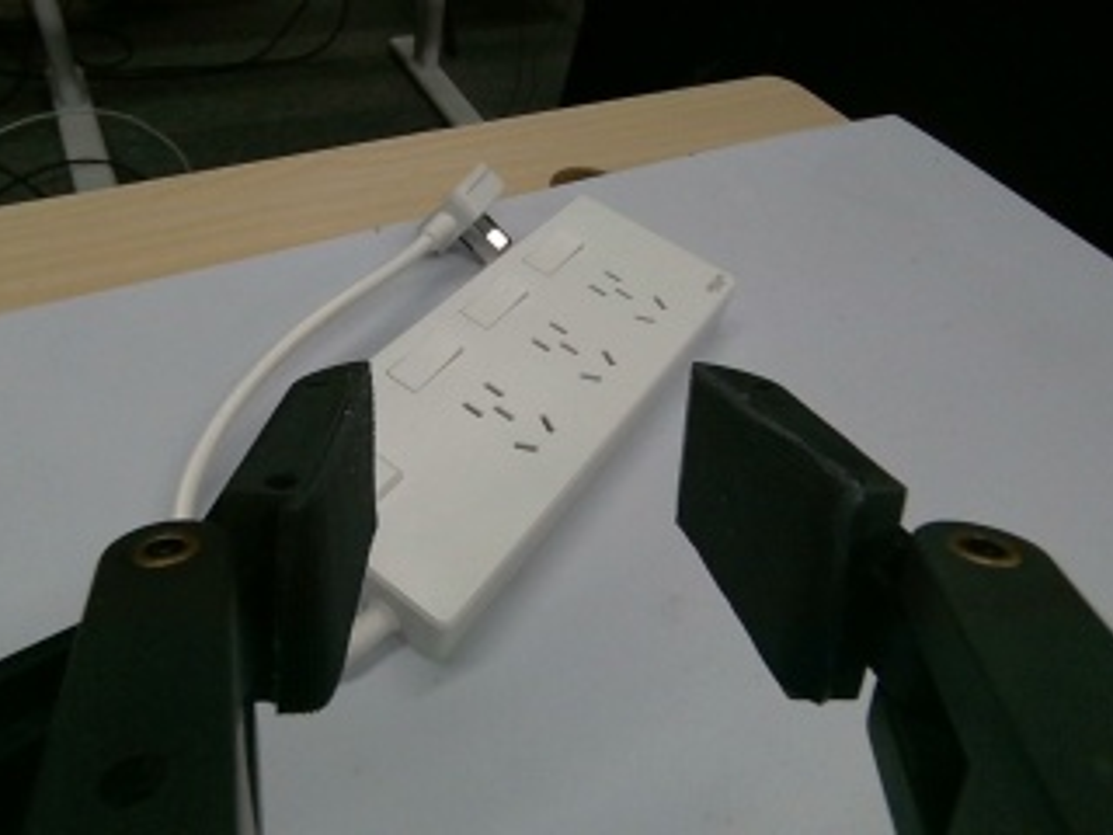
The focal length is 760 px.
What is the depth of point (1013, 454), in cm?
32.7
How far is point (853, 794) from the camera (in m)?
0.225
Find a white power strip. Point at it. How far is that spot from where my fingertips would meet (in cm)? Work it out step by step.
Where the fingertips would meet: at (547, 431), depth ~ 11.2 cm
White power strip: at (513, 380), depth ~ 27.5 cm
Forward = object depth - fingertip depth = 27.5 - 11.2 = 16.3 cm
Right of the fingertips ~ 0.2 cm
Down from the fingertips ~ -1.6 cm
Distance = sqrt(forward**2 + right**2 + down**2) = sqrt(16.3**2 + 0.2**2 + (-1.6)**2) = 16.4 cm
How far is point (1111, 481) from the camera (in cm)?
32.5
